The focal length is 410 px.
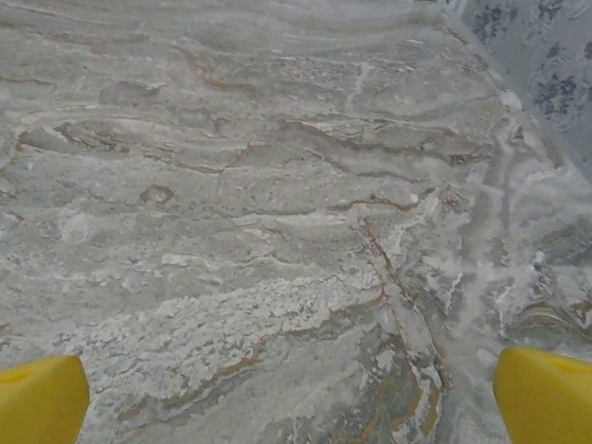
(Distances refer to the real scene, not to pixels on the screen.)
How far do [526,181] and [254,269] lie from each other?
15.9 centimetres

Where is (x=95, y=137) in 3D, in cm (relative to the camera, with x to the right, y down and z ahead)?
(-10.1, -4.3, 20.4)

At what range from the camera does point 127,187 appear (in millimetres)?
188

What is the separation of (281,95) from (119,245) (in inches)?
5.10

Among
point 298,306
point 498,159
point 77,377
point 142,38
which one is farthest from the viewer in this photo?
point 142,38

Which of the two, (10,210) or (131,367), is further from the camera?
(10,210)

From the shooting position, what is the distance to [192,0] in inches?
11.77

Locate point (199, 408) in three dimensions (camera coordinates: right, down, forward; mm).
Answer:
(-32, 62, 137)

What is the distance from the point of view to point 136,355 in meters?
0.144

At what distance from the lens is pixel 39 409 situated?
0.073m

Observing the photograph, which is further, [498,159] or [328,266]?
[498,159]

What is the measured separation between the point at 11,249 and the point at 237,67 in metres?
0.163

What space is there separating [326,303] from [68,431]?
0.103m

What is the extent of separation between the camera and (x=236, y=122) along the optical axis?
224mm

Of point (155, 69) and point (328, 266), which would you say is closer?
point (328, 266)

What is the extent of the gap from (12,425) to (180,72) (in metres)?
0.217

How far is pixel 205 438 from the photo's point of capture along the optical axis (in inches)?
5.20

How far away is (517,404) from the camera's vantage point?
0.087m

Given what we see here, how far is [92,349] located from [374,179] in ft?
0.482

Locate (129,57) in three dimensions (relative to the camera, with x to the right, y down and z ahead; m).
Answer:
(-0.102, -0.100, 0.247)

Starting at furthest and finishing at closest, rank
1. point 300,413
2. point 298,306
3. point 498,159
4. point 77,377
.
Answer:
point 498,159 → point 298,306 → point 300,413 → point 77,377

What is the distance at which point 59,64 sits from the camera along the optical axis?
23.5 cm

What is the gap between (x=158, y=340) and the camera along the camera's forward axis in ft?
0.487
